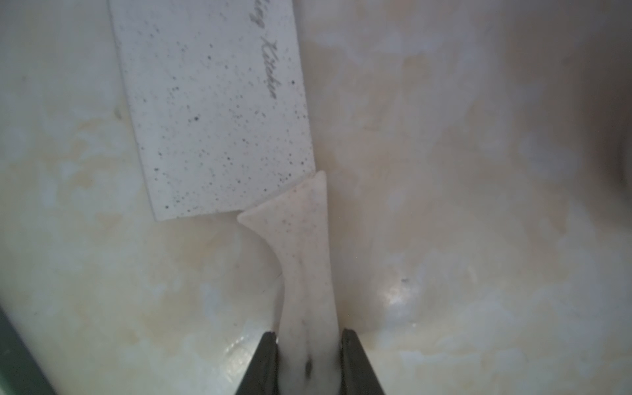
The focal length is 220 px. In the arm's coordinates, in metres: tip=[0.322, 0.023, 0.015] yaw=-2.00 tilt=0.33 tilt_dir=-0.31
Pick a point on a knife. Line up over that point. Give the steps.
Knife: pixel (219, 119)
Where the gripper would land: (314, 330)
Gap right in the picture ≈ -0.036 m
Gap up in the picture ≈ 0.080 m
Picture right, in the arm's axes = (cos(yaw), sin(yaw)) = (cos(-2.00), sin(-2.00)) = (-0.416, -0.909)
Picture up, in the arm's axes = (-sin(yaw), cos(yaw)) = (0.909, -0.416)
Move = gap right × picture right + gap up × picture up = -0.036 × (-0.416, -0.909) + 0.080 × (0.909, -0.416) = (0.088, -0.001) m
New position = tip + move = (0.322, 0.023) + (0.088, -0.001) = (0.410, 0.022) m
Length of the move = √(0.088² + (-0.001)²) = 0.088 m
Lined up before moving (within 0.02 m)? 0.088 ≥ 0.02, so no
